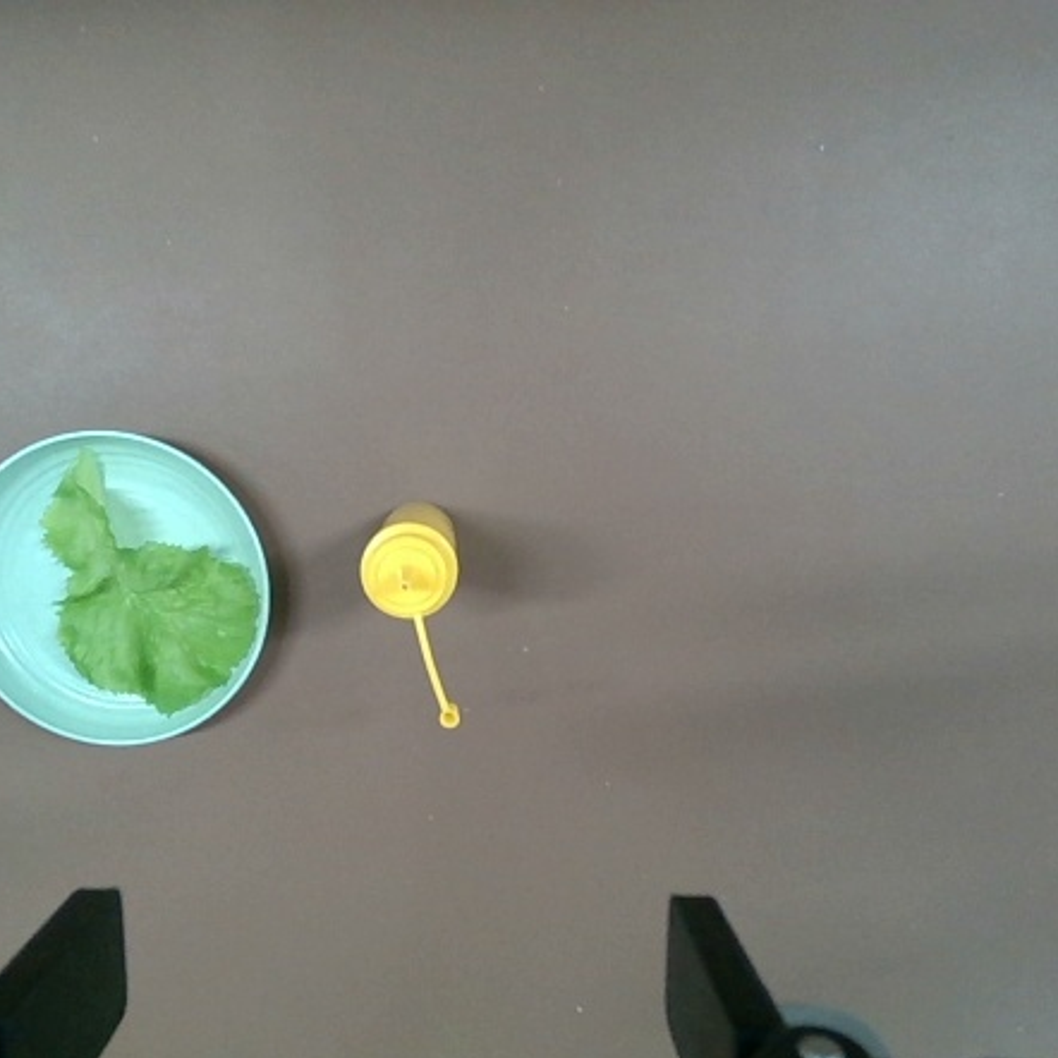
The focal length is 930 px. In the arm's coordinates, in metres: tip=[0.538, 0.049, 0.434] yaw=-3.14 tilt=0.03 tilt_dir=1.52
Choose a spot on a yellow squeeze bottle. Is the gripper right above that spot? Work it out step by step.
Yellow squeeze bottle: pixel (408, 568)
Going straight down, the gripper lands at: (438, 611)
Offset right in the picture: about -0.015 m
Offset up in the picture: about 0.023 m
Picture right, in the arm's axes = (cos(yaw), sin(yaw)) = (cos(-3.14), sin(-3.14)) = (-1.000, -0.002)
Picture up, in the arm's axes = (-sin(yaw), cos(yaw)) = (0.002, -1.000)
Move = offset right * picture right + offset up * picture up = -0.015 * (-1.000, -0.002) + 0.023 * (0.002, -1.000) = (0.015, -0.023) m
New position = tip + move = (0.538, 0.049) + (0.015, -0.023) = (0.553, 0.026) m
Distance to move = sqrt(0.015^2 + (-0.023)^2) = 0.027 m
Lined up (within 0.02 m)? 0.027 >= 0.02, so no
